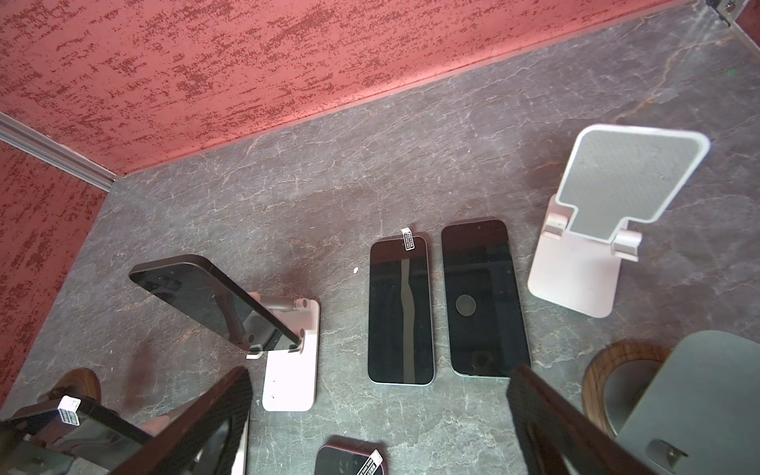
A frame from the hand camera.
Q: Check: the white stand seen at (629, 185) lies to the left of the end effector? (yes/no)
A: No
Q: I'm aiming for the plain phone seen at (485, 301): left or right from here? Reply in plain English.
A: Going by the photo, right.
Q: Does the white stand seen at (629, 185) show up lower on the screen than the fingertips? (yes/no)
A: No.
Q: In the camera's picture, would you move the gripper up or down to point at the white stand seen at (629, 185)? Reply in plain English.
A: Head up to aim at the white stand seen at (629, 185).
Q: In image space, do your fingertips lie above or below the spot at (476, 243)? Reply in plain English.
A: The fingertips appear below the spot at (476, 243) in the shot.
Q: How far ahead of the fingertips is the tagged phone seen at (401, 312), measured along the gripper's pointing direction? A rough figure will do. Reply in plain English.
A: Close to 0.16 m.
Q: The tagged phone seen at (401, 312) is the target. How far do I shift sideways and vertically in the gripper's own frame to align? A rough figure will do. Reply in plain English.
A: In the gripper's own frame, pointing the fingers straight at the tagged phone seen at (401, 312) calls for a shift of 0.03 m right and 0.12 m down.
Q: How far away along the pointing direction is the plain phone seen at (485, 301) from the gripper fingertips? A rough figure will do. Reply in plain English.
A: About 0.15 m, forward only.
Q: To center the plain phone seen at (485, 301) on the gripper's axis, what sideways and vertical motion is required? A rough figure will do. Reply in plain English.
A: In the gripper's own frame, pointing the fingers straight at the plain phone seen at (485, 301) calls for a shift of 0.11 m right and 0.09 m down.
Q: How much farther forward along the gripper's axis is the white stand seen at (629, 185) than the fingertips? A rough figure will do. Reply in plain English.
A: 0.12 m ahead.
